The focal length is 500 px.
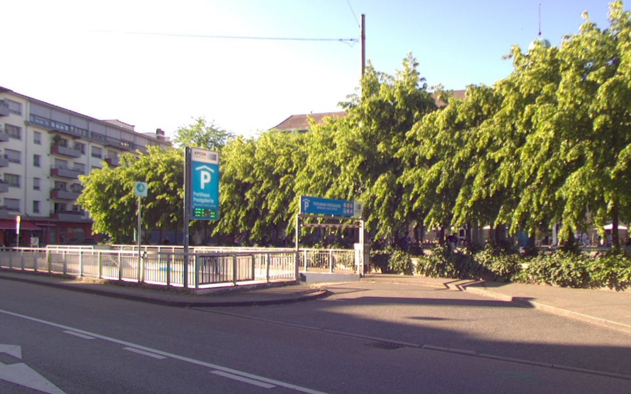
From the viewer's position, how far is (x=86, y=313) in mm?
10585

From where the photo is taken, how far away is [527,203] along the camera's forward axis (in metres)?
14.5

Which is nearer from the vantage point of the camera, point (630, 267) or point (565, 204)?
point (630, 267)

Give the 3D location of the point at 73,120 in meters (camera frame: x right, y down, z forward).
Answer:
(-32.82, -10.02, 68.70)

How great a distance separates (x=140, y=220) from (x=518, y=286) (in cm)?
2637

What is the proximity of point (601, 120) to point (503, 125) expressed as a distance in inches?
137

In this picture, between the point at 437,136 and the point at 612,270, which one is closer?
the point at 612,270

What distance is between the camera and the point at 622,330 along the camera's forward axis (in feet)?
28.1

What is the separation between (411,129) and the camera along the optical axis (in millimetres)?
19786

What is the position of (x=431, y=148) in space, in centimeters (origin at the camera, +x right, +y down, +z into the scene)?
(399, -161, 1738)

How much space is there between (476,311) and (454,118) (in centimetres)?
857

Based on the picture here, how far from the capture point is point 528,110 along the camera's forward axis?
45.8 ft

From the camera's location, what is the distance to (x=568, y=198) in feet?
47.0

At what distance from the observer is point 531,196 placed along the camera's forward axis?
14.5 meters

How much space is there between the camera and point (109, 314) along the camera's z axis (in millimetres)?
10536

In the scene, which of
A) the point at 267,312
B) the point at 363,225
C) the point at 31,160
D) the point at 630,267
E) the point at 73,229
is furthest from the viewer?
the point at 73,229

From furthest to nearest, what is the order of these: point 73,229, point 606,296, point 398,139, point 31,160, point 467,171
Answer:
point 73,229, point 31,160, point 398,139, point 467,171, point 606,296

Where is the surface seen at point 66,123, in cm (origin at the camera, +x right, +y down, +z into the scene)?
(-3313, -945, 6731)

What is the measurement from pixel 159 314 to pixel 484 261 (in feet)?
35.6

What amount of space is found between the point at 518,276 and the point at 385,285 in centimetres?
461

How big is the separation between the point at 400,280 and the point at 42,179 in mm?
58996

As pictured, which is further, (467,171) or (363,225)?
(363,225)

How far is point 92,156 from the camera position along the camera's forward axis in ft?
238
